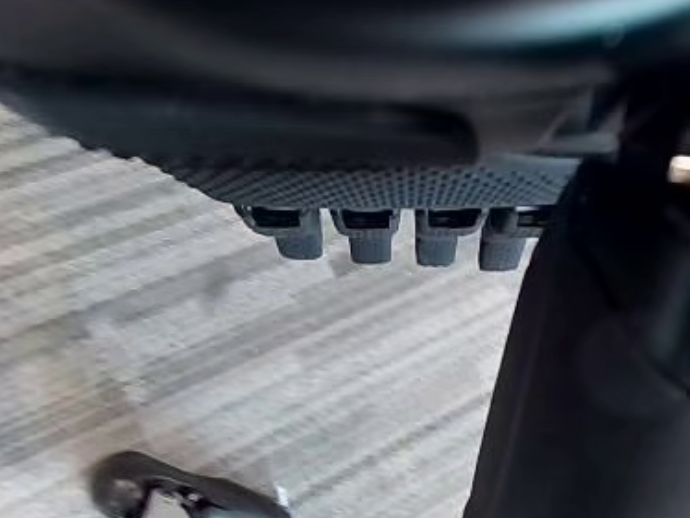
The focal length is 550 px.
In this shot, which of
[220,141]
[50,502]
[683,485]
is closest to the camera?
[683,485]

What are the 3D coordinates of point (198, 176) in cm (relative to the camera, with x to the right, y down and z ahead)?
(-2.0, -1.1, 7.9)

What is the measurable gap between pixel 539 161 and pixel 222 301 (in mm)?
544

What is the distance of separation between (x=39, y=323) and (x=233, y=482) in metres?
0.238

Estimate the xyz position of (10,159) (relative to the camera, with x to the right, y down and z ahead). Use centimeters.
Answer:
(-30.3, -8.8, 55.9)

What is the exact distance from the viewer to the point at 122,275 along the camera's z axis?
1.853ft

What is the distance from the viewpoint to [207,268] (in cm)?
58.1

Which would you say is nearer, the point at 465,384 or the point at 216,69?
the point at 216,69

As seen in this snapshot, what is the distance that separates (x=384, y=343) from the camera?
2.011 feet

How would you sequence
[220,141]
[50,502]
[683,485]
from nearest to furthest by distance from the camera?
1. [683,485]
2. [220,141]
3. [50,502]

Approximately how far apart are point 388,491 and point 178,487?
0.228 m

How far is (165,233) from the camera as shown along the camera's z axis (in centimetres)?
57.6

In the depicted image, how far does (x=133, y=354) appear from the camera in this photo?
0.560 meters

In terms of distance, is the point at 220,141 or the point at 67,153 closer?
the point at 220,141

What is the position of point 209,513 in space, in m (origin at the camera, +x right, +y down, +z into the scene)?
(-0.123, 0.232, 0.495)

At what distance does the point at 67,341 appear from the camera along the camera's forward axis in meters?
0.551

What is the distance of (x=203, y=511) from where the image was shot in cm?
49.2

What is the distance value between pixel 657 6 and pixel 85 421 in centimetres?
59.9

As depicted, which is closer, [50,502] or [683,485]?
[683,485]

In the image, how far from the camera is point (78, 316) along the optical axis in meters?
0.554

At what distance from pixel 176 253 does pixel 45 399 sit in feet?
0.592

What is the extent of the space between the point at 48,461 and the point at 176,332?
0.538 ft

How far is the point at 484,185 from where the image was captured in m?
0.068
